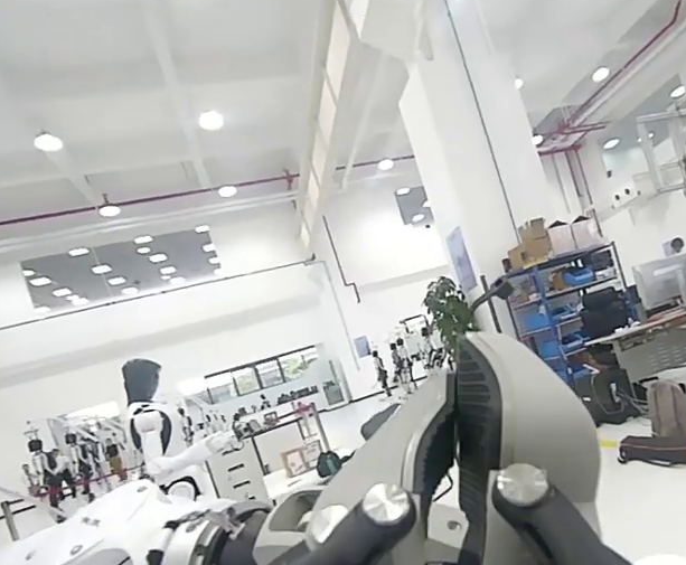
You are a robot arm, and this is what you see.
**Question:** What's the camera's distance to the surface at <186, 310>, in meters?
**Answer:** It's about 6.977 meters away.

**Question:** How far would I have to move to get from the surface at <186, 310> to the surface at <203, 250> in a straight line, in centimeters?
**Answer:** Estimated: 87.8 centimeters.

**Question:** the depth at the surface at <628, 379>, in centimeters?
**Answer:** Roughly 357.9 centimeters.

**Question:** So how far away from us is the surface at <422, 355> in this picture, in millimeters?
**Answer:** Roughly 6147 millimeters from the viewpoint.

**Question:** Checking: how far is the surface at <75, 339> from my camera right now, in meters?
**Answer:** 6.836 meters.

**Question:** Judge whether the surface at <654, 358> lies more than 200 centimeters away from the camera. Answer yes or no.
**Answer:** yes

